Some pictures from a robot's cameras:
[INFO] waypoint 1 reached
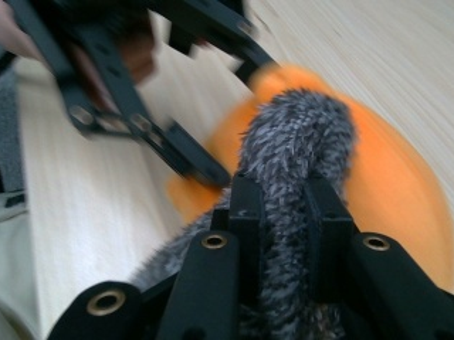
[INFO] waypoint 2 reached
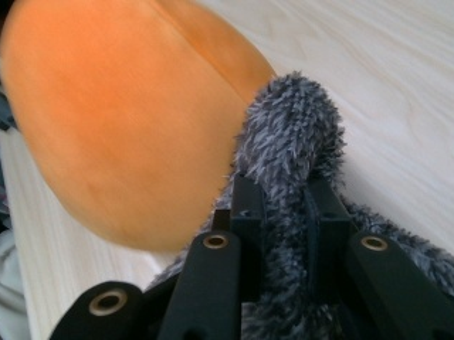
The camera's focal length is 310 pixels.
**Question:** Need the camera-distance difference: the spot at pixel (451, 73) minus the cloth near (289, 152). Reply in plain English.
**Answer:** The range offset of the spot at pixel (451, 73) beyond the cloth near (289, 152) is 8.7 centimetres.

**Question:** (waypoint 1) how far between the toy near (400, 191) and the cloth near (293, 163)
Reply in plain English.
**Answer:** A straight line from the toy near (400, 191) to the cloth near (293, 163) would be 4.5 centimetres long.

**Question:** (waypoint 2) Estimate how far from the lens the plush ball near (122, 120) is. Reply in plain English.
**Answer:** By my estimate, the plush ball near (122, 120) is 11.8 centimetres from the camera.

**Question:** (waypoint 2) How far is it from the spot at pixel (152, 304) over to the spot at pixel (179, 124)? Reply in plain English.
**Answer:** The estimated distance from the spot at pixel (179, 124) to the spot at pixel (152, 304) is 7.2 centimetres.

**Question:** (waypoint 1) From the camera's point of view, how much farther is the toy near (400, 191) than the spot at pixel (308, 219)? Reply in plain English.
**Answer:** The extra depth of the toy near (400, 191) over the spot at pixel (308, 219) is 2.5 centimetres.

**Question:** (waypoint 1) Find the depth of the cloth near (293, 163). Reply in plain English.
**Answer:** Looking through the camera, the cloth near (293, 163) is about 9.0 centimetres away.

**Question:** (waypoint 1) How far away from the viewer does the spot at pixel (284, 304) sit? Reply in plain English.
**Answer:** Looking through the camera, the spot at pixel (284, 304) is about 7.4 centimetres away.

